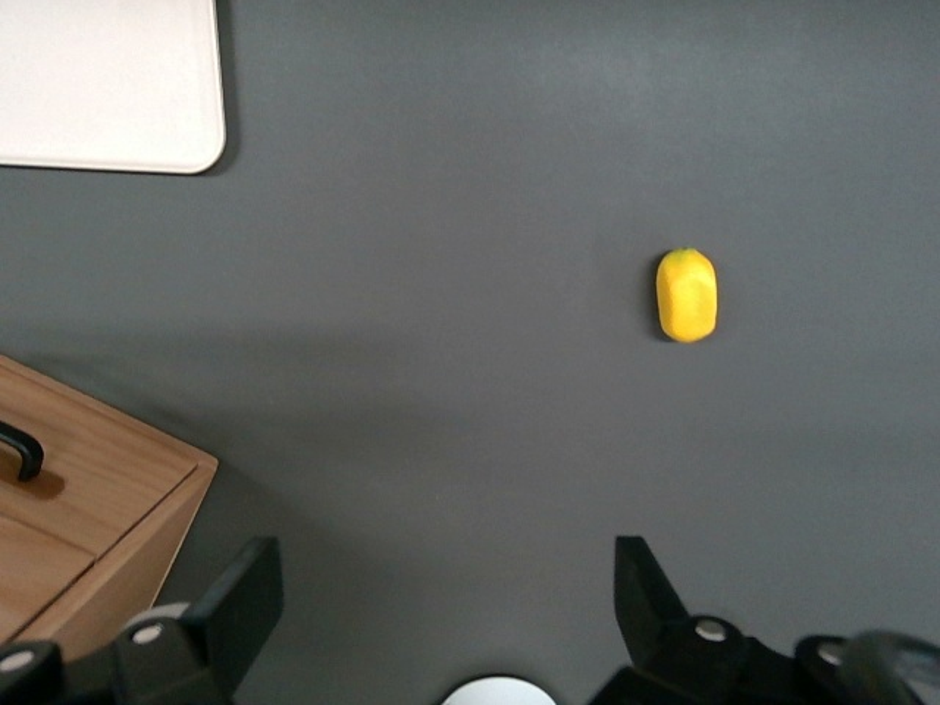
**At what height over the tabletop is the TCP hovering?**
The drop is 0.373 m.

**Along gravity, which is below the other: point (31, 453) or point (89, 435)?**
It's point (89, 435).

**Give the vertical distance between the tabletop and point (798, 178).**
It's 0.000 m up.

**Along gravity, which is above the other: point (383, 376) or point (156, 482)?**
Point (156, 482) is higher.

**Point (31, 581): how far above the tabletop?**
It's 0.204 m up.

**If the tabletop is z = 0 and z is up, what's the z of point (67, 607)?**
Its height is 0.210 m.

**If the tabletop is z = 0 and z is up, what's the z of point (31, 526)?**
Its height is 0.166 m.

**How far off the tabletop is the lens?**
It's 0.505 m up.

